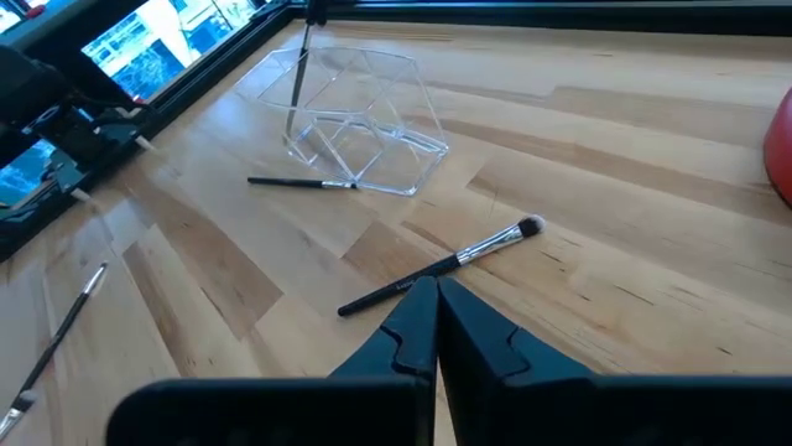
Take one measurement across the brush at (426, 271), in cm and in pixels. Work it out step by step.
Physical span ~ 13.6 cm
Edges: (338, 310), (543, 220)
Span in pixels = sqrt((543 - 338)**2 + (310 - 220)**2) = 224 px
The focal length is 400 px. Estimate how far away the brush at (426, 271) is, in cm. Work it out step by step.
Distance = focal length * physical span / span in pixels = 400 * 13.6 / 224 = 24.3 cm
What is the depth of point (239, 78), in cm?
59.3
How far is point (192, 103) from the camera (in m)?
0.609
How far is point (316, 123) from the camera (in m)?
0.418
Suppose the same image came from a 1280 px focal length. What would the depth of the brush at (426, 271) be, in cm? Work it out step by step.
Distance = focal length * physical span / span in pixels = 1280 * 13.6 / 224 = 77.7 cm
